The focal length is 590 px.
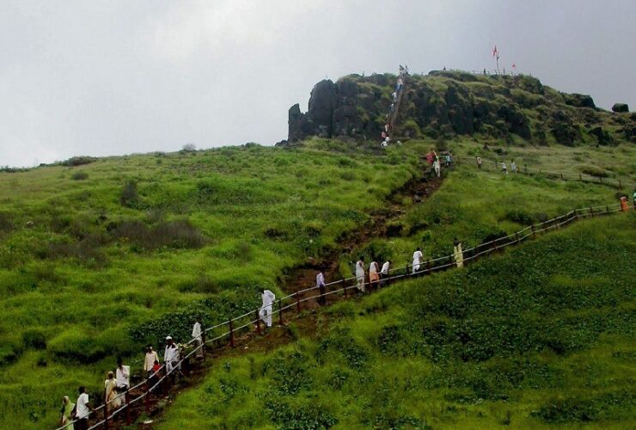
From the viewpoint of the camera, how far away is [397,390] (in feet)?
67.0

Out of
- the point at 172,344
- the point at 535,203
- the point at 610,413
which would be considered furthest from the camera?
the point at 535,203

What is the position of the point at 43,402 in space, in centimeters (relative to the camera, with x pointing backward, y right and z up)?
(-2039, -946, -647)

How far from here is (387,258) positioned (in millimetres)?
33281

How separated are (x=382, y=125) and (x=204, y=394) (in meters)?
62.2

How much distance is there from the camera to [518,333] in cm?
2372

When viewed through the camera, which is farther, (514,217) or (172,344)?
(514,217)

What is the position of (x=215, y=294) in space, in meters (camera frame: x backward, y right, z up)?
(-28.92, -5.02, -3.88)

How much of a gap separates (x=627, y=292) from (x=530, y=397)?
10144 millimetres

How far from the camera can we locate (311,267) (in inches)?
1377

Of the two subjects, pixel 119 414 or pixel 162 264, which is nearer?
pixel 119 414

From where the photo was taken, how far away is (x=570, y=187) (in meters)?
53.5

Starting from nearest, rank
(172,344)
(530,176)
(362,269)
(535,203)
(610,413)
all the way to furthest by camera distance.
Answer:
(610,413) < (172,344) < (362,269) < (535,203) < (530,176)

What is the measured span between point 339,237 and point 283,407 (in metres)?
20.2

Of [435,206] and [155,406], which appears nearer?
[155,406]

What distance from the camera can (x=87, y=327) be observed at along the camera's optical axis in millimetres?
24953

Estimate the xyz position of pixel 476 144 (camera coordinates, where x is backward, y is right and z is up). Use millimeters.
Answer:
(-77438, 20747, 9277)

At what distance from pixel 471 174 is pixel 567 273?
94.4ft

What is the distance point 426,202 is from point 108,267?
23.6 m

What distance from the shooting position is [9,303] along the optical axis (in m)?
26.1

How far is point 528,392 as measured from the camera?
19.9m

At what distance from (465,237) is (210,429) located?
68.5 feet

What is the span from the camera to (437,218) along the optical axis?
37.8m
